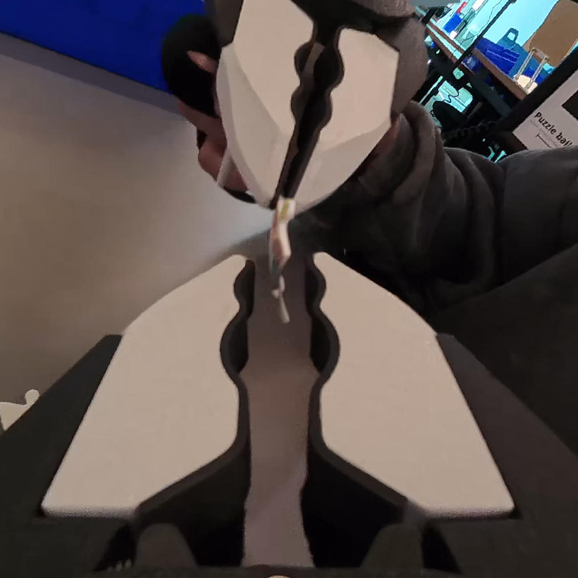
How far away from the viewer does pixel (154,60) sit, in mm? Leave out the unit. 450
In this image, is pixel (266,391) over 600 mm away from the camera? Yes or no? No
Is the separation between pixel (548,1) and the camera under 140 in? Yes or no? No
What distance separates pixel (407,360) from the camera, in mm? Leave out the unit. 88
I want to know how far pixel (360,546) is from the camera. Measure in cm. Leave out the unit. 23.9
